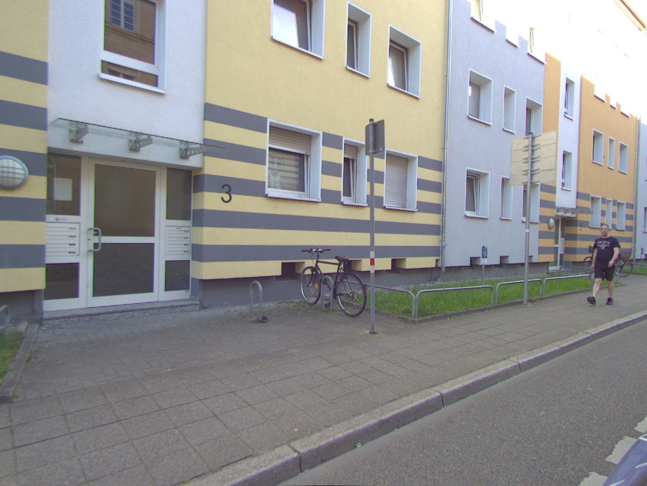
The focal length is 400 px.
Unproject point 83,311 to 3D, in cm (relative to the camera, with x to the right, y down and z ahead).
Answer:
(-336, 92, 567)

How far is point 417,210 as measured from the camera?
403 inches

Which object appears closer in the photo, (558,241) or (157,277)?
(157,277)

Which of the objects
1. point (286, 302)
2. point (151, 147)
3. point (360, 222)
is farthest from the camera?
point (360, 222)

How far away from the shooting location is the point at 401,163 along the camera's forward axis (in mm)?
10152

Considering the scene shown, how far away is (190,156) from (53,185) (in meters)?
1.89

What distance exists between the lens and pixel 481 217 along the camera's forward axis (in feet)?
39.4

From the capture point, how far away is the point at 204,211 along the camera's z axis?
6.54 metres

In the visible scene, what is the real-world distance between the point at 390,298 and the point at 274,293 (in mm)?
2201

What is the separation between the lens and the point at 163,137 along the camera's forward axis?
6117 millimetres

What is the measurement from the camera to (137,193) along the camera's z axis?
26.5 ft

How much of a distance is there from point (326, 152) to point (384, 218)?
7.28 ft

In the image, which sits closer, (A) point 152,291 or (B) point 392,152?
(A) point 152,291

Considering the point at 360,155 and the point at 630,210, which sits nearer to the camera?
the point at 360,155

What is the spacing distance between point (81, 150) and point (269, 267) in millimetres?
3402

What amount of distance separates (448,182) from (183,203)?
717 centimetres

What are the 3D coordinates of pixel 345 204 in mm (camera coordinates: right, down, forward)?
(462, -793, 8573)

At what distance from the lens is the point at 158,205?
650 cm

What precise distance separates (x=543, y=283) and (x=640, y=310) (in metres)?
2.41

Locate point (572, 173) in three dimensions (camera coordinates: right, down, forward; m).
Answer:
(10.06, -2.71, 16.06)

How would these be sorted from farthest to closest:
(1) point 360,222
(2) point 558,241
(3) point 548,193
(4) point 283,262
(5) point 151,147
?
(2) point 558,241
(3) point 548,193
(1) point 360,222
(4) point 283,262
(5) point 151,147

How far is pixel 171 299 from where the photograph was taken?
6.70 meters

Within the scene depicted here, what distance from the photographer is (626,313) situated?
7.75m
